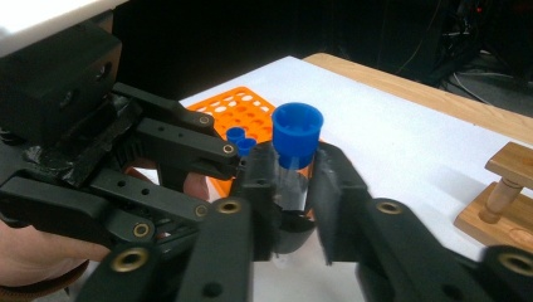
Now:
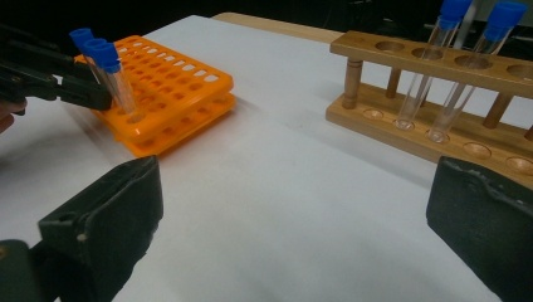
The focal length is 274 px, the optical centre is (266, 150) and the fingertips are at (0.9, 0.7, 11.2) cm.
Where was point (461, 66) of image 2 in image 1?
out of view
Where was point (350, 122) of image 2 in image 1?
[489, 240]
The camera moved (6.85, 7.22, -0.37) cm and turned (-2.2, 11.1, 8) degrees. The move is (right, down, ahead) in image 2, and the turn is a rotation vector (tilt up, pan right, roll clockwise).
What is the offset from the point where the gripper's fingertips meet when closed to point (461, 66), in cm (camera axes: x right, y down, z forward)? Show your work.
Match in image 1: out of view, so can't triangulate
Estimated depth ~ 20.3 cm
Right of the camera ~ 14.7 cm
Down from the camera ~ -6.3 cm
Offset = (right, down, depth) - fingertips = (14.7, -6.3, 20.3) - (0.9, 0.7, 11.2) = (13.8, -7.0, 9.1) cm
Is that point where the fingertips would close? no
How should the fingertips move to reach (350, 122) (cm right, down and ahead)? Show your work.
Match in image 1: (489, 240)
Lens distortion: small
Without the rotation = (489, 240) rotated by (2.2, -11.1, -8) degrees = (418, 194)
Shift in y = 194 - 122 = 72 px
Pixels from centre = 194 - 150 = 44 px
Depth = (focal length * move down - pixels from centre * move ahead) / shift = (274 * 7.22 - 44 * (-0.37)) / 72 = (1978.28 - (-16.28)) / 72 = 1994.56 / 72 = 27.7 cm
Right of the camera = (x - centre x) * depth / focal length = (350 - 266) * 27.7 / 274 = 8.5 cm
Down from the camera = (y - centre y) * depth / focal length = (122 - 150) * 27.7 / 274 = -2.8 cm
Offset = (right, down, depth) - fingertips = (8.5, -2.8, 27.7) - (0.9, 0.7, 11.2) = (7.6, -3.5, 16.5) cm
Is that point where the fingertips would close? no
